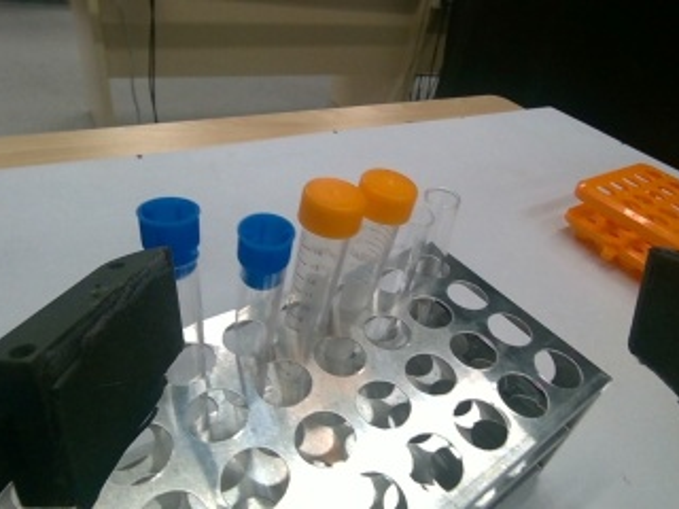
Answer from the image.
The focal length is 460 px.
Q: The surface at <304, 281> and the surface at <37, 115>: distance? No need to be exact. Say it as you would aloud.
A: two hundred nineteen centimetres
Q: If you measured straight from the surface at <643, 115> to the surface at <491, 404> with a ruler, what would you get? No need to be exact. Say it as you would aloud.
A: one hundred twenty-seven centimetres
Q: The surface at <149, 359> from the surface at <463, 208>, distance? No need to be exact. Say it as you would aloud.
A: thirty-seven centimetres
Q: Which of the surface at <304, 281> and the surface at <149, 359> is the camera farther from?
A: the surface at <304, 281>
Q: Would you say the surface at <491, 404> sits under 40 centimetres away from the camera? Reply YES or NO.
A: YES
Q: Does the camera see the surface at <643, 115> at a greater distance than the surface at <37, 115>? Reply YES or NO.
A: NO
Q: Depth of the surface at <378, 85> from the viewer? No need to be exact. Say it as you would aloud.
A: two hundred four centimetres
